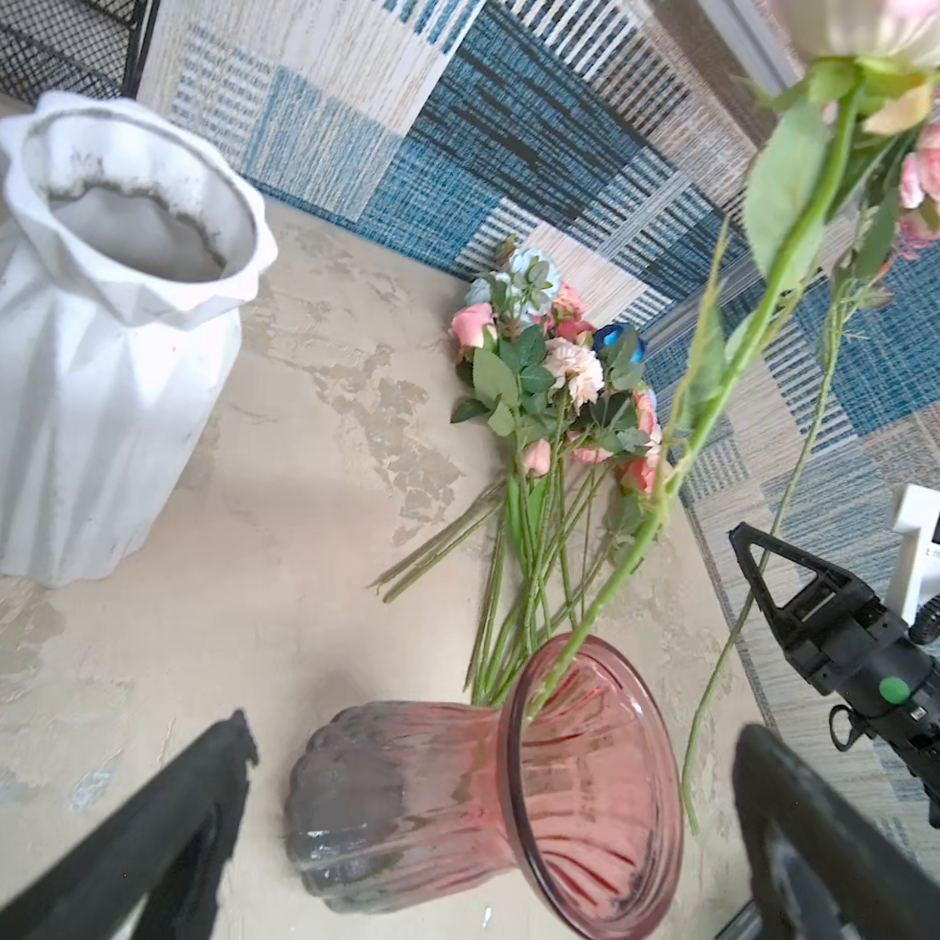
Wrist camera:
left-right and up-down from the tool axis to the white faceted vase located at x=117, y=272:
left 3.8 inches, up 2.6 inches
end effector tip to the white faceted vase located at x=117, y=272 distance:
5.7 inches
